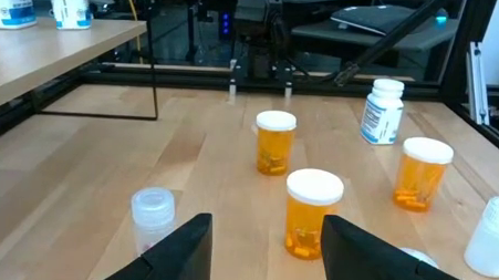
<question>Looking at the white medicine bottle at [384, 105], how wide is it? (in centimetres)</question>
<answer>4.7 centimetres</answer>
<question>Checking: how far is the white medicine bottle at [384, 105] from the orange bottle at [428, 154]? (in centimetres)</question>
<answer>16.3 centimetres</answer>
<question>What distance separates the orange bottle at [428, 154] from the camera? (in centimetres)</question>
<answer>34.5 centimetres</answer>
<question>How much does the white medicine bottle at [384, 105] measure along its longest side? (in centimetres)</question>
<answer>9.1 centimetres</answer>
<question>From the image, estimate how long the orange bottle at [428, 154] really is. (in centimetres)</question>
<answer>7.5 centimetres</answer>
